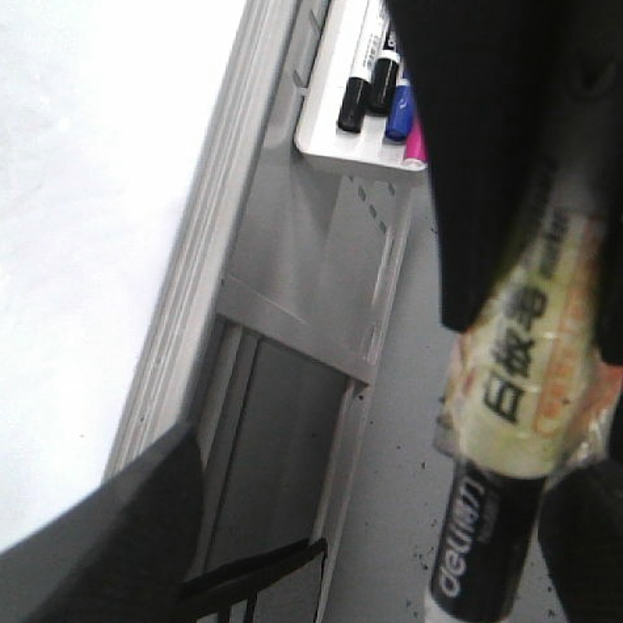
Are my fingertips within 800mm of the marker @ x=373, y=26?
Yes
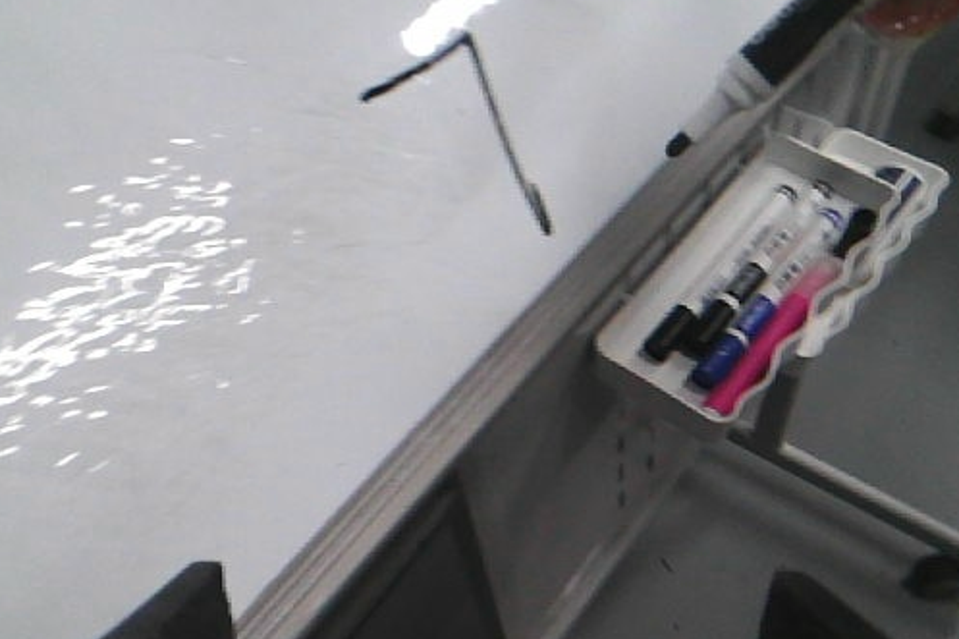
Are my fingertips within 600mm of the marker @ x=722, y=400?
Yes
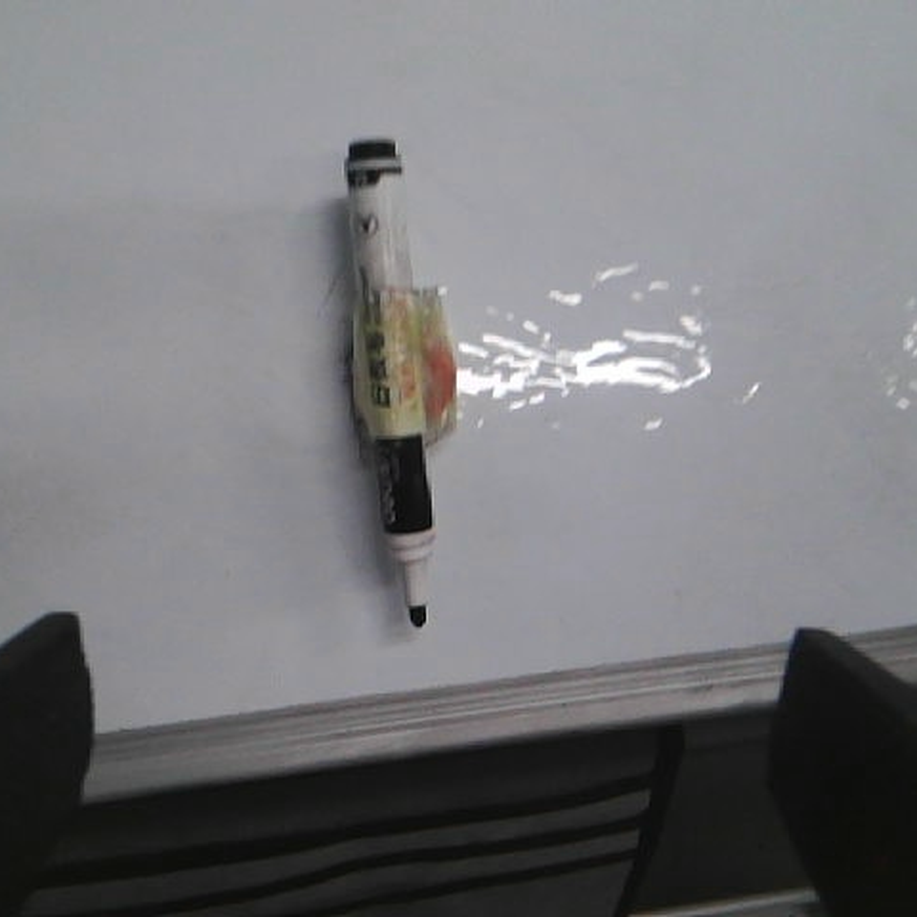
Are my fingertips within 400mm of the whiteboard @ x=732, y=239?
Yes
